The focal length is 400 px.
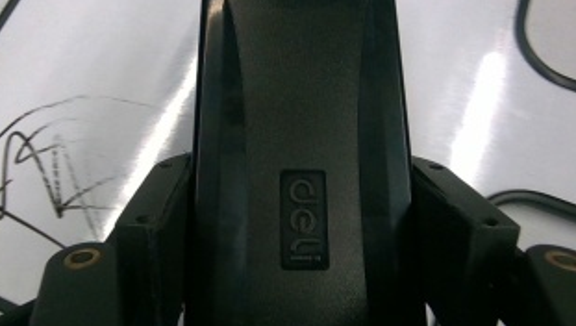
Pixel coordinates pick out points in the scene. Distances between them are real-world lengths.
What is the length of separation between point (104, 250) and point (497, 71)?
125 mm

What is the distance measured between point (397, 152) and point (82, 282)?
0.202ft

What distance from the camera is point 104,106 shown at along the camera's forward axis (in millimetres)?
123

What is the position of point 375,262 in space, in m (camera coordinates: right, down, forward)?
(0.016, 0.019, 0.077)

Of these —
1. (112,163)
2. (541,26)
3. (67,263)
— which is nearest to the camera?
(67,263)

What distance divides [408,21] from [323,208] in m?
0.085

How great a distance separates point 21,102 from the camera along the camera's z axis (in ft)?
0.400

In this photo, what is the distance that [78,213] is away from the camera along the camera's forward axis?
0.114 m

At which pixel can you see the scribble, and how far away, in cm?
(43, 163), 11.7 cm

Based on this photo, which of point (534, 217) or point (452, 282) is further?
point (534, 217)

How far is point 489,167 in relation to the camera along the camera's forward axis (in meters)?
0.123

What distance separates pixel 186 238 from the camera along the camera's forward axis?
79 millimetres

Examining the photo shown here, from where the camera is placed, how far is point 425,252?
7.9 centimetres

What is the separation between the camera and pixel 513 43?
13.4cm

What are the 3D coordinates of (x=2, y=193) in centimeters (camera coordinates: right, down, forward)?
(-8.6, 0.9, 11.5)

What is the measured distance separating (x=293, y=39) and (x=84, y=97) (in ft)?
0.246

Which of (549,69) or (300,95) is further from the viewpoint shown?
(549,69)

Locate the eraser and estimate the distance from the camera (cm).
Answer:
[299, 167], 8.1 cm

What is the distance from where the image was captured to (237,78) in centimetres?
8.5
